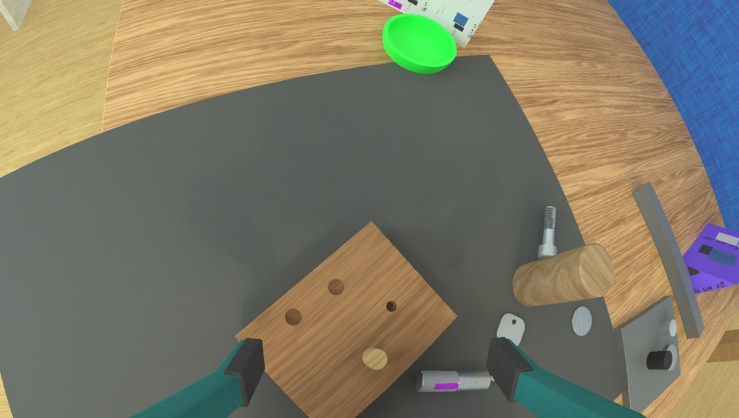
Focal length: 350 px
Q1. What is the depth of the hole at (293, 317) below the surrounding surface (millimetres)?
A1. About 5 mm.

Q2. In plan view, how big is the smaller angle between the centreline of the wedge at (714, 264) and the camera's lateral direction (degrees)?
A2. About 22°.

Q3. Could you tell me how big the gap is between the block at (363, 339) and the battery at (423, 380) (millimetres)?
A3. About 13 mm.

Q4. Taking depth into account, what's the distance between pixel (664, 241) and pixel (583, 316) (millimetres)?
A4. About 161 mm.

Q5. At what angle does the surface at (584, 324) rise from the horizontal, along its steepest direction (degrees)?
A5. About 0°.

